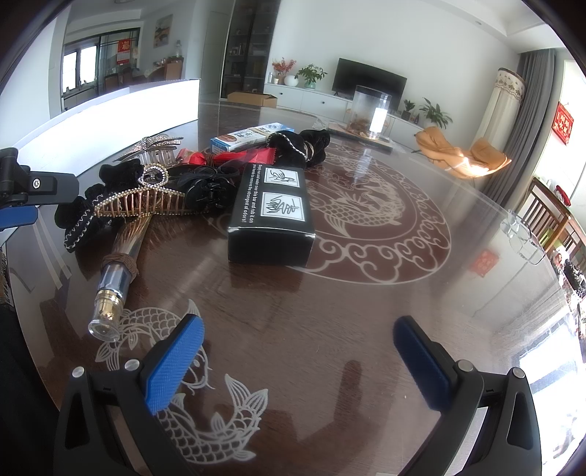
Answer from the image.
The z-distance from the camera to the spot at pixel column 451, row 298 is 17 centimetres.
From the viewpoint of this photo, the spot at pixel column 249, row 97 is 241 centimetres away.
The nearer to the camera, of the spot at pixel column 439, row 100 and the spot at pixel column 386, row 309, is the spot at pixel column 386, row 309.
